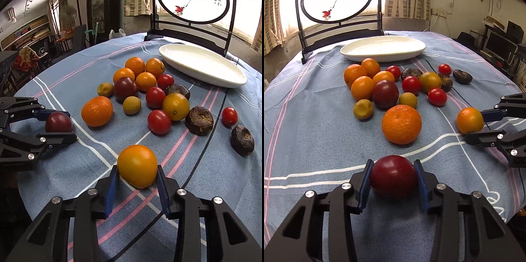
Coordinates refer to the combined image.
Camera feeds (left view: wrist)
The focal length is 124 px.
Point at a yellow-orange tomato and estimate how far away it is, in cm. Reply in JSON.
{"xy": [137, 165], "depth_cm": 10.0}
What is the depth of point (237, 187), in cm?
10.8
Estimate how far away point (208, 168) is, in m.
0.126
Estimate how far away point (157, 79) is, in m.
0.205
